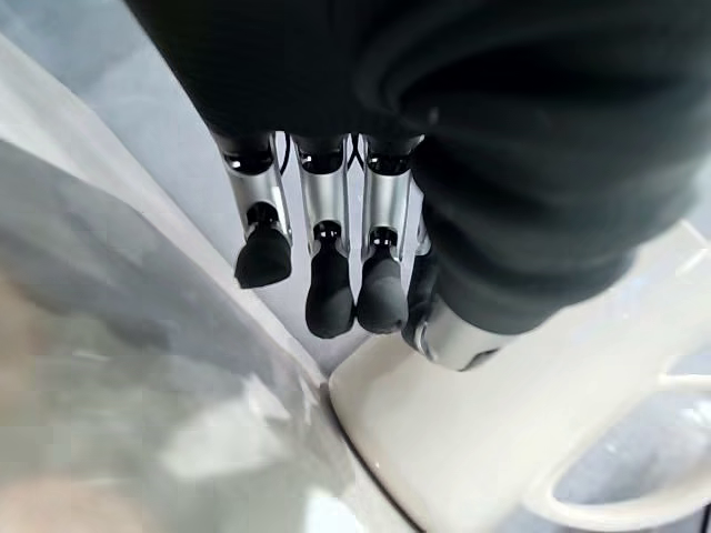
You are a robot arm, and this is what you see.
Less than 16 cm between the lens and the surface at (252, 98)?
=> Yes
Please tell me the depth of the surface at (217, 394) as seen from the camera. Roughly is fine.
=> Approximately 8 cm
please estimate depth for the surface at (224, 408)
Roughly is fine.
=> Approximately 8 cm
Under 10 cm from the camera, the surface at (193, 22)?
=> Yes
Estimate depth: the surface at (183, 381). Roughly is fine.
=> Approximately 7 cm
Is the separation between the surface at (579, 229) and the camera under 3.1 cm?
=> No
